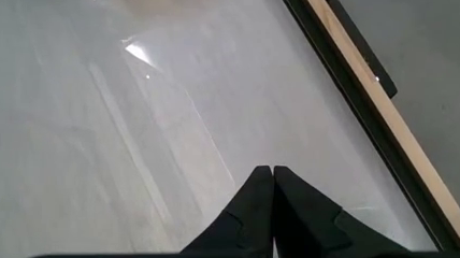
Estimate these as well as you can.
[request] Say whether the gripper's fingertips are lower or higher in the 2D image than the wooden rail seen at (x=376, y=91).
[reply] lower
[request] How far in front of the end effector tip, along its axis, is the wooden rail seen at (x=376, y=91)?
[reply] 288mm
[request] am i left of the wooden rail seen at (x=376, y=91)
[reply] yep
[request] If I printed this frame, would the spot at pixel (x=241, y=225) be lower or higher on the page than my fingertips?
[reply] lower
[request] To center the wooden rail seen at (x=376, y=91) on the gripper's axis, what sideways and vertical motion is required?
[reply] right by 143mm / down by 53mm
